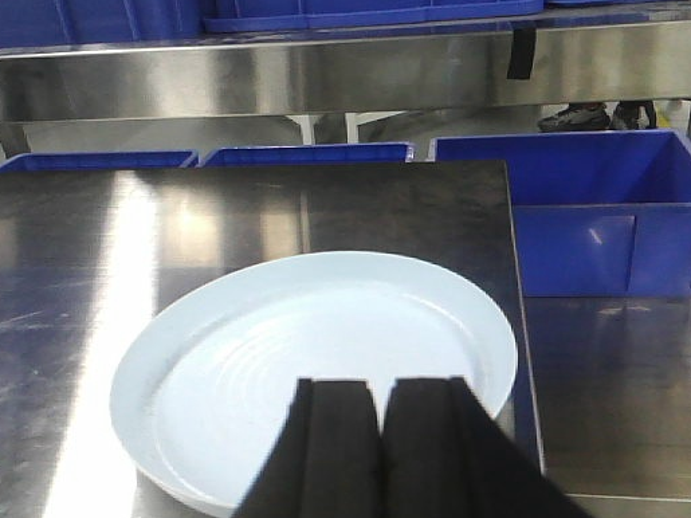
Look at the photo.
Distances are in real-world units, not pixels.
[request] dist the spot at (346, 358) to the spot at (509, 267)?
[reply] About 12.2 centimeters.
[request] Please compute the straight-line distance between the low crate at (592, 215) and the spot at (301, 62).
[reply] About 63.1 centimeters.
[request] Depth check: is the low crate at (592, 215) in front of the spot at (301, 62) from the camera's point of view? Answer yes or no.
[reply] No.
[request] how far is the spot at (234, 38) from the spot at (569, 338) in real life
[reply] About 65.1 centimeters.
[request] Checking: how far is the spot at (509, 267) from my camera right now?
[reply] About 39.4 centimeters.
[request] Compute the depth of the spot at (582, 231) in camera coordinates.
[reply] About 102.3 centimeters.
